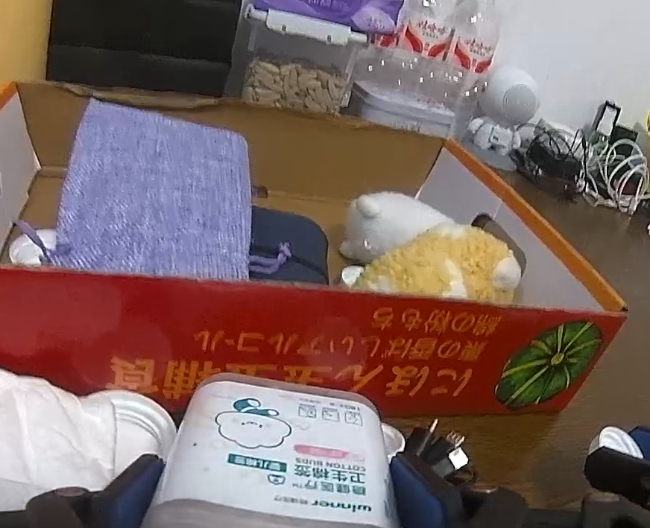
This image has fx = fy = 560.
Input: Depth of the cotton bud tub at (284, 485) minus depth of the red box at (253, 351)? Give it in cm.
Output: -7.4cm
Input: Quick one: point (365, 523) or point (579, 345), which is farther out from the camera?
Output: point (579, 345)
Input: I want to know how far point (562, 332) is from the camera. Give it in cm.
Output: 24.0cm
